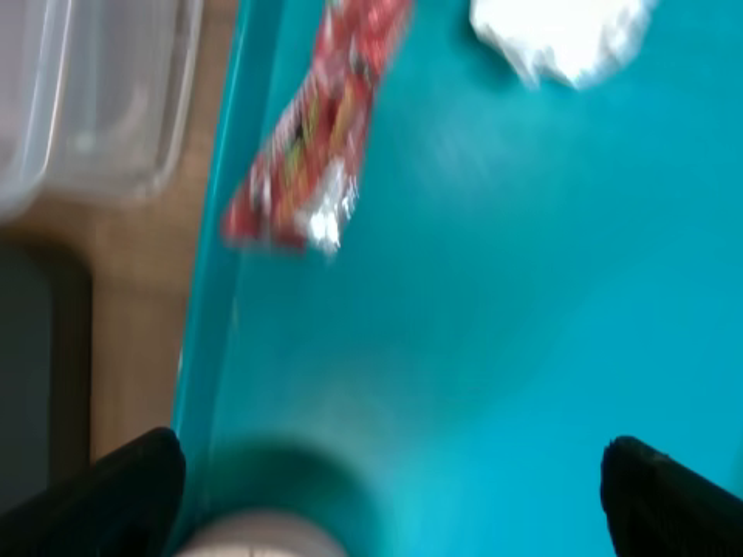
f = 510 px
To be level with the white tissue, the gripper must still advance 5.8 inches.
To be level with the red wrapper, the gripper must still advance 4.8 inches.
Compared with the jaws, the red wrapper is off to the left.
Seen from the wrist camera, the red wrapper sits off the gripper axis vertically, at 0.4 inches up.
